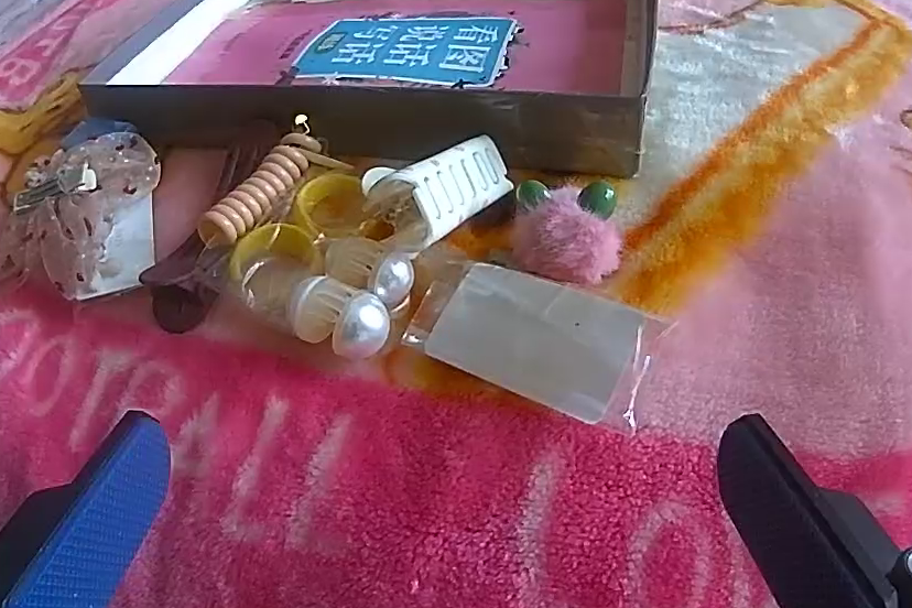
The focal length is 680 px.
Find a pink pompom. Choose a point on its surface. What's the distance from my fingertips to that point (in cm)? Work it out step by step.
Where the fingertips would meet: pixel (450, 419), depth: about 12.9 cm
Pink pompom: pixel (563, 242), depth: about 23.4 cm
Ahead = object depth - fingertip depth = 23.4 - 12.9 = 10.5 cm
Right of the fingertips: about 4.0 cm
Down from the fingertips: about -3.3 cm
Total distance = sqrt(ahead^2 + right^2 + down^2) = sqrt(10.5^2 + 4.0^2 + (-3.3)^2) = 11.7 cm
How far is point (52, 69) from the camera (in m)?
0.485
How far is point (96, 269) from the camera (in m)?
0.268
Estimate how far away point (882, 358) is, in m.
0.199
